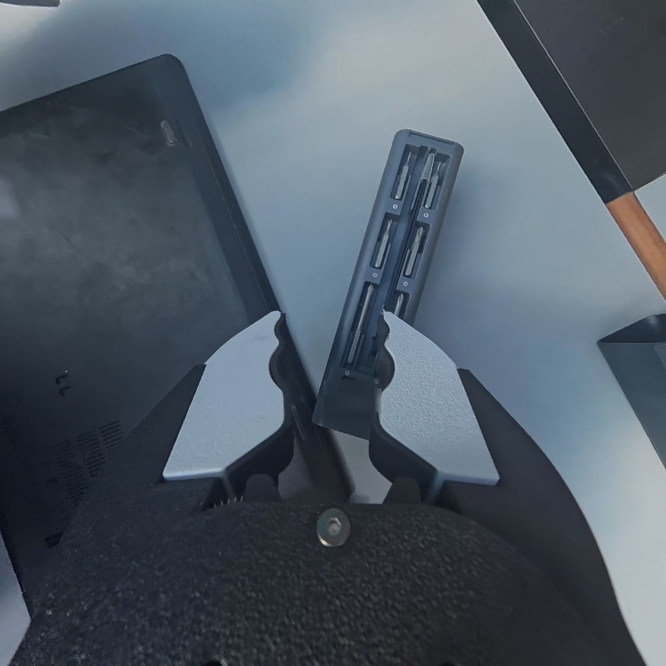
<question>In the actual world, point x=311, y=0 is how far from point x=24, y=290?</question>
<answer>Going straight from point x=311, y=0 to point x=24, y=290 covers 27.8 cm.</answer>
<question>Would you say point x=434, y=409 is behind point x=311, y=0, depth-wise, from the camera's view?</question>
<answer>no</answer>
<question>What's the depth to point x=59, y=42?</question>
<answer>Measured from the camera, point x=59, y=42 is 20.0 cm away.</answer>
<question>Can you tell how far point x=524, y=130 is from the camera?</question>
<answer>Along the camera's viewing axis, point x=524, y=130 is 19.1 cm out.</answer>
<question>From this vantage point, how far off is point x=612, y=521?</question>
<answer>The distance from the camera to point x=612, y=521 is 18.0 cm.</answer>
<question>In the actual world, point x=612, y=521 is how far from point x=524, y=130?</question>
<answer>As the crow flies, point x=612, y=521 to point x=524, y=130 is 26.5 cm.</answer>
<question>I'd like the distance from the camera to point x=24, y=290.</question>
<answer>Point x=24, y=290 appears at a camera distance of 18.1 cm.</answer>
